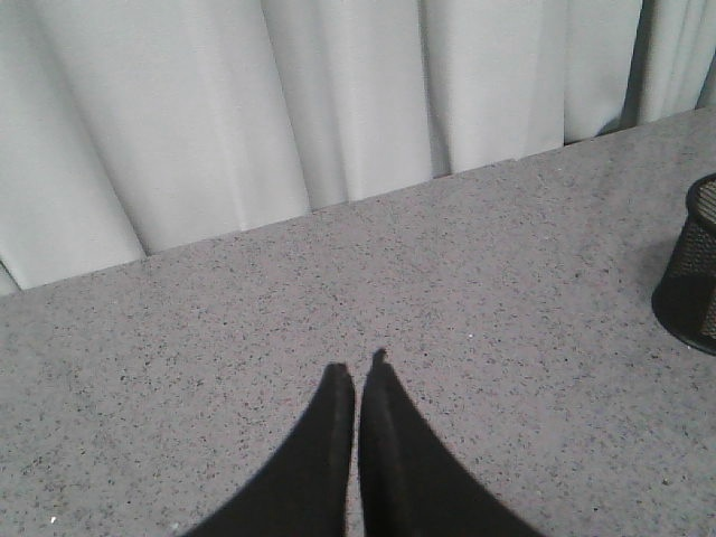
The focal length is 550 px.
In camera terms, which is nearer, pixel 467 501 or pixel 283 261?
pixel 467 501

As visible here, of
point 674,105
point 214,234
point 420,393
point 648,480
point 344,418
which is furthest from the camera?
point 674,105

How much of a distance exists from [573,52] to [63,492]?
1.881 ft

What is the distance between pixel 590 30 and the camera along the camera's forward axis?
553mm

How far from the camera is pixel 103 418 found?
37.4 cm

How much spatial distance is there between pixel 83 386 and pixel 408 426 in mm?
379

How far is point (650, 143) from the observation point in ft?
1.89

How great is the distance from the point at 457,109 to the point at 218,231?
0.839ft

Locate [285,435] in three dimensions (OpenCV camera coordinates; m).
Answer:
(-0.047, 0.121, 0.355)

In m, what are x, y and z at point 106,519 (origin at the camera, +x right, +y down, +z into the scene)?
(-0.146, 0.158, 0.323)

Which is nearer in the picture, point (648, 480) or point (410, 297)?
point (648, 480)

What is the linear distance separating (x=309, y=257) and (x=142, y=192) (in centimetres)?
16.2

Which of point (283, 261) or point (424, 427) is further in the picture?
point (283, 261)

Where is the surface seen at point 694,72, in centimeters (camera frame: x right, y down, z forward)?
(37.1, -19.2, 61.5)

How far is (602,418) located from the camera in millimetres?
346

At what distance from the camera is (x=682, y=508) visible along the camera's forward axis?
30.2 cm

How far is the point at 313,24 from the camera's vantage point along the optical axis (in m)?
0.44

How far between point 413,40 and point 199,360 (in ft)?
1.04

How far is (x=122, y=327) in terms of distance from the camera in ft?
1.43

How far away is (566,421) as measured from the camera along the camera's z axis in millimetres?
347

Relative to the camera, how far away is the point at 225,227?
20.52 inches

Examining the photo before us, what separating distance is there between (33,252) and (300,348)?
24.4 cm

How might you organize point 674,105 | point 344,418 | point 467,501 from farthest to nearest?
point 674,105 > point 344,418 > point 467,501
